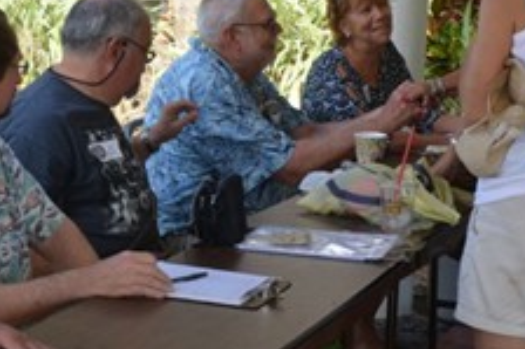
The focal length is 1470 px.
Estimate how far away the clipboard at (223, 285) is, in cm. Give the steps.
Endpoints: (158, 266), (288, 285)
Physical size ≈ 30.5 cm
Apparent size = √((288 - 158)² + (285 - 266)²) = 131 px
Depth = focal length × physical size / apparent size = 1470 × 30.5 / 131 = 342.3 cm
